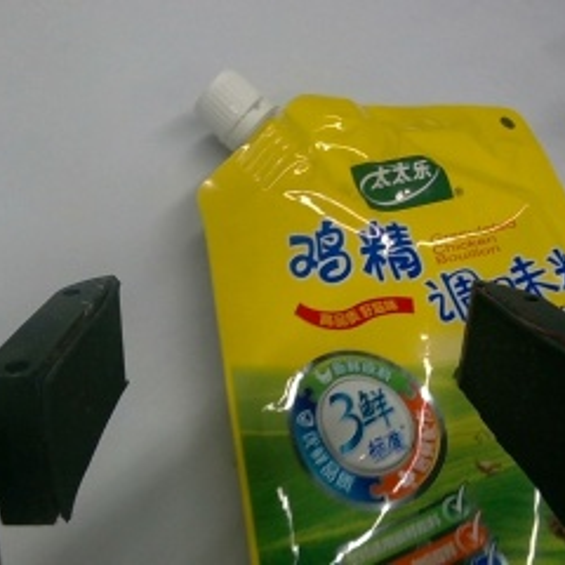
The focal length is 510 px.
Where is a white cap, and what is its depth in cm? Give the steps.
Location: (234, 107)
Edge pixels: (210, 87), (253, 130)
Size in pixels = sqrt((253 - 210)^2 + (130 - 87)^2) = 61 px
Physical size ≈ 2.0 cm
Depth = focal length * physical size / size in pixels = 510 * 2.0 / 61 = 16.7 cm
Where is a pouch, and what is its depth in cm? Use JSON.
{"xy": [401, 318], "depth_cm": 15.7}
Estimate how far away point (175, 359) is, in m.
0.151
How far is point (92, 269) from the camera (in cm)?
15.9
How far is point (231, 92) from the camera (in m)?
0.168
